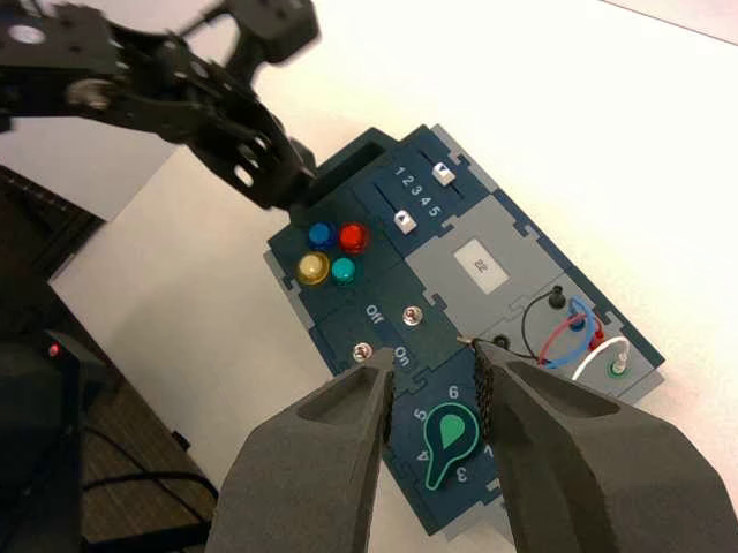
Need the closer of the surface at 731,323 and the surface at 300,133 to the camera.

surface at 731,323

Which one is farther, camera-wise: the surface at 346,290 or the surface at 447,66?

surface at 447,66

How far does the camera sit from the surface at 446,336, in centimetres? Leave out the unit.

40.6

Which is the more distant of the surface at 688,69 and the surface at 473,59?

surface at 473,59

Determine the distance from the surface at 346,290 to the surface at 731,323. Use centimetres. Leave out the unit.

34.1

